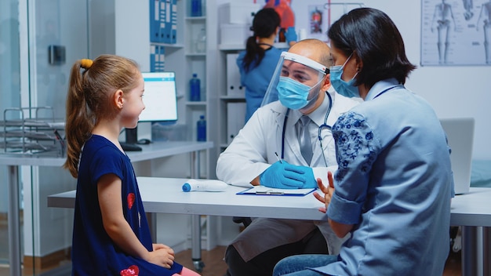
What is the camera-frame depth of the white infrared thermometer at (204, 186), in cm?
219.3
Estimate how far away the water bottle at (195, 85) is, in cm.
471.5
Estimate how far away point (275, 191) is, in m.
2.137
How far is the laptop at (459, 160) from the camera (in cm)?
199.1
